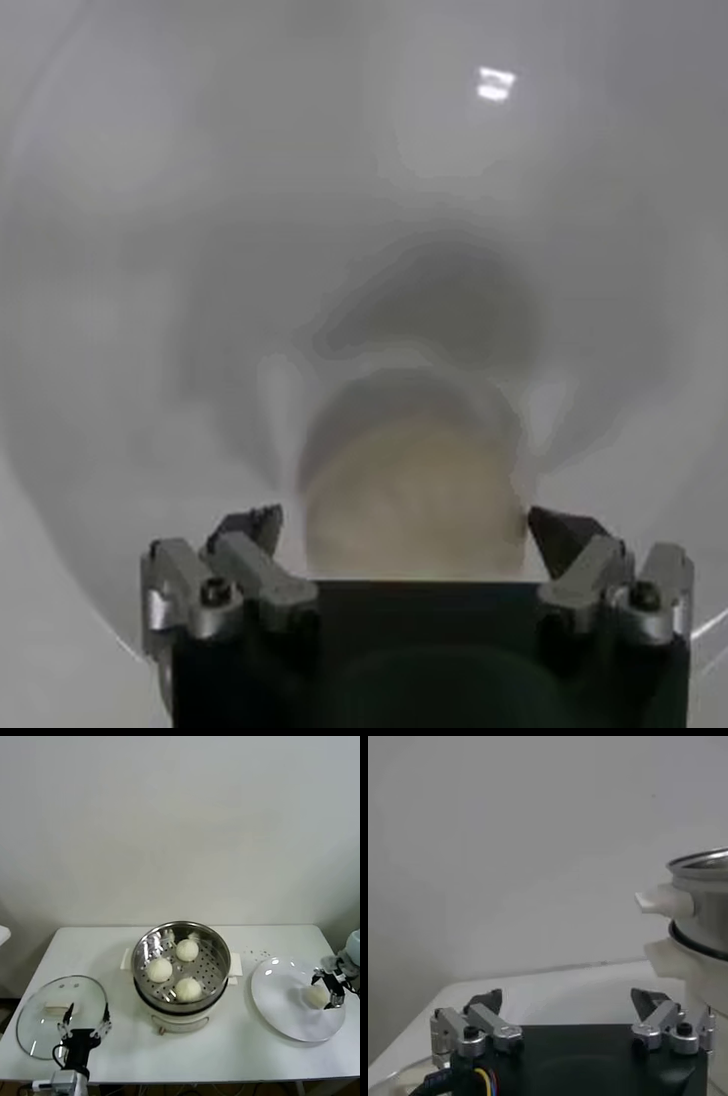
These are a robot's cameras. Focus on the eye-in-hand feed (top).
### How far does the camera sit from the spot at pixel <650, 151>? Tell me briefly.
Somewhere near 24.8 centimeters.

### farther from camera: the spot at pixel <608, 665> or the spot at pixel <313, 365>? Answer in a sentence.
The spot at pixel <313, 365> is deeper.

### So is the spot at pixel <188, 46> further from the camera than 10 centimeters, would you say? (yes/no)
yes

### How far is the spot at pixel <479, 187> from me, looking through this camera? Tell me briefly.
Roughly 24.7 centimeters from the viewpoint.

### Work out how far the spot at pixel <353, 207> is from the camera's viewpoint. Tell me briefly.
Close to 24.5 centimeters.

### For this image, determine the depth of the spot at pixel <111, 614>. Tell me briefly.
23.4 centimeters or so.

